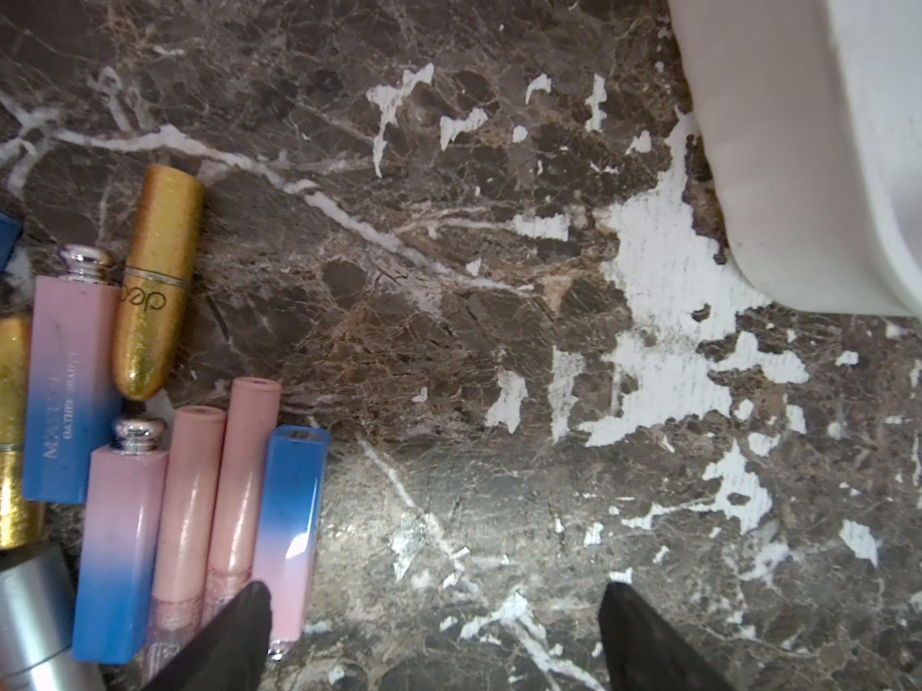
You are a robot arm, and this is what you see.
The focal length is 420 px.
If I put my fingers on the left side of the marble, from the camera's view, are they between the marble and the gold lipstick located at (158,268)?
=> yes
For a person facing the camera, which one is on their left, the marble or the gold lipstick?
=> the marble
